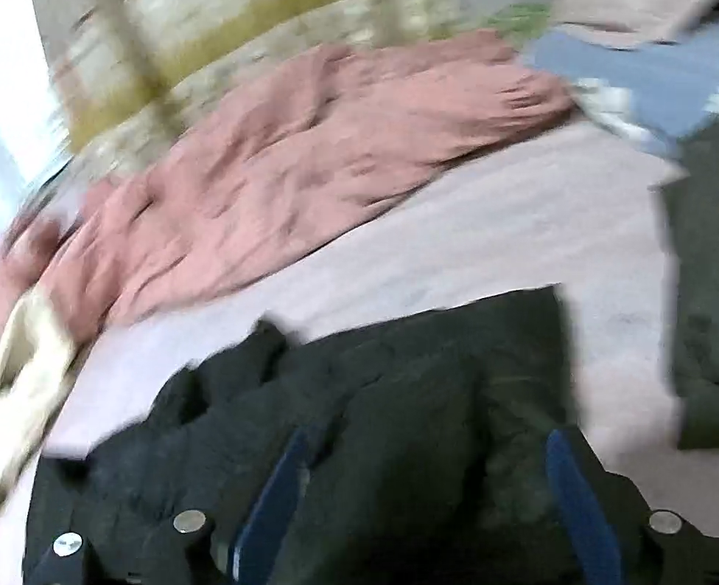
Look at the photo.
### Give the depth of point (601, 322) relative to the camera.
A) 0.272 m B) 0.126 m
A

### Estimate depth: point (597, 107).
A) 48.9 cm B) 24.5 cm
A

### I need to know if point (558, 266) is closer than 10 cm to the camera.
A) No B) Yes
A

